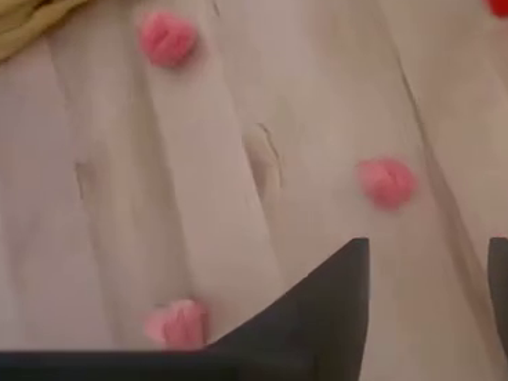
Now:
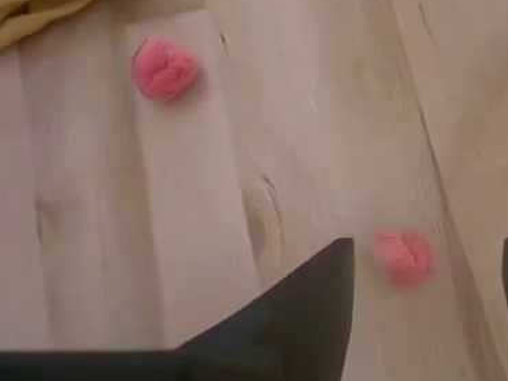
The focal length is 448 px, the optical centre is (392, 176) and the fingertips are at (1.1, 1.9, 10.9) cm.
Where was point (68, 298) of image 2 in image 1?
[109, 248]
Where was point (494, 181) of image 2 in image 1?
[468, 107]
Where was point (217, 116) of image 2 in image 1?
[216, 76]
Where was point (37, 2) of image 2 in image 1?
out of view
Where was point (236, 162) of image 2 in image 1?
[236, 114]
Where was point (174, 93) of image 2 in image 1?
[177, 60]
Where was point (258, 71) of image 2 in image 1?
[248, 33]
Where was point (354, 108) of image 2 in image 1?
[335, 57]
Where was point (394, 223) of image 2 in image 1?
[377, 153]
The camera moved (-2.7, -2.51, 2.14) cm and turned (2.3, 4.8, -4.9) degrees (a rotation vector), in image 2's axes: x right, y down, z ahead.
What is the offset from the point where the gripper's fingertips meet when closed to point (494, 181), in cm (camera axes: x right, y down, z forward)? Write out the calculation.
Match in image 1: (468, 107)
Lens distortion: small
With the camera's turn undone = (468, 107) rotated by (-2.3, -4.8, 4.9) degrees = (434, 131)
Shift in x = 434 - 494 = -60 px
Pixels from centre = 434 - 392 = 42 px
Depth = (focal length * move right - pixels from centre * move ahead) / shift = (448 * (-2.7) - 42 * 2.14) / (-60) = (-1209.6 - 89.88) / (-60) = -1299.48 / (-60) = 21.7 cm
Right of the camera = (x - centre x) * depth / focal length = (494 - 392) * 21.7 / 448 = 4.9 cm
Down from the camera = (y - centre y) * depth / focal length = (181 - 176) * 21.7 / 448 = 0.2 cm
Offset = (right, down, depth) - fingertips = (4.9, 0.2, 21.7) - (1.1, 1.9, 10.9) = (3.8, -1.7, 10.8) cm
If I closed now, would that point be between the fingertips? no
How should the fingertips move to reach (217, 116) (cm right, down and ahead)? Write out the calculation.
Match in image 1: (216, 76)
Lens distortion: small
With the camera's turn undone = (216, 76) rotated by (-2.3, -4.8, 4.9) degrees = (182, 75)
Shift in y = 75 - 116 = -41 px
Pixels from centre = 75 - 176 = -101 px
Depth = (focal length * move down - pixels from centre * move ahead) / shift = (448 * (-2.51) - (-101) * 2.14) / (-41) = (-1124.48 - (-216.14)) / (-41) = -908.34 / (-41) = 22.2 cm
Right of the camera = (x - centre x) * depth / focal length = (217 - 392) * 22.2 / 448 = -8.7 cm
Down from the camera = (y - centre y) * depth / focal length = (116 - 176) * 22.2 / 448 = -3.0 cm
Offset = (right, down, depth) - fingertips = (-8.7, -3.0, 22.2) - (1.1, 1.9, 10.9) = (-9.8, -4.9, 11.3) cm
If I closed now, would that point be between the fingertips? no
